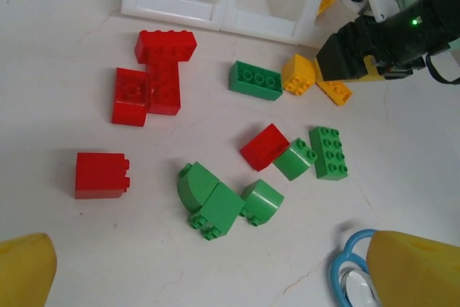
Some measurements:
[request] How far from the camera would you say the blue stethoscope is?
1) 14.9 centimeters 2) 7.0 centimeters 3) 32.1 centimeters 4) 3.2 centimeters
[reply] 3)
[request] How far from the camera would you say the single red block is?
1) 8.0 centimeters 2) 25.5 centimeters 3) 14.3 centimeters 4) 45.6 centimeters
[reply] 2)
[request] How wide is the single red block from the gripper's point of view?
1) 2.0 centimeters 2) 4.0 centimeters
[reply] 2)
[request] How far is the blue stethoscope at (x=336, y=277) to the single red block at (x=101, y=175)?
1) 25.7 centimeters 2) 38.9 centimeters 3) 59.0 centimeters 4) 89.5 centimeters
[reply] 1)
